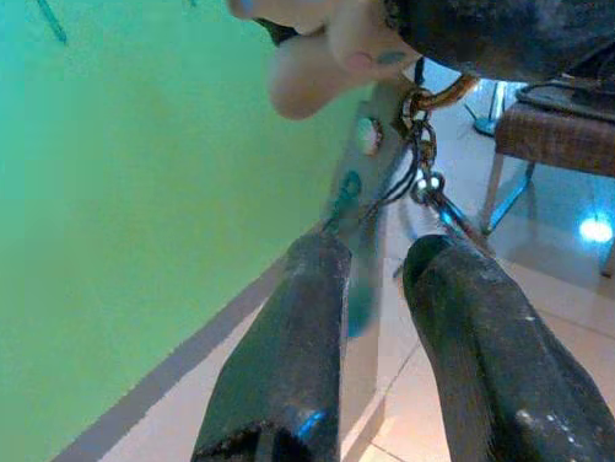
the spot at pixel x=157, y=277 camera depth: 14.9 in.
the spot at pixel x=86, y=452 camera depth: 15.1 in.
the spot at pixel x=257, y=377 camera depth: 2.5 in.
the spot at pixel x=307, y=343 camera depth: 2.6 in.
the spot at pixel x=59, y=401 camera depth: 13.5 in.
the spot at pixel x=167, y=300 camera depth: 15.6 in.
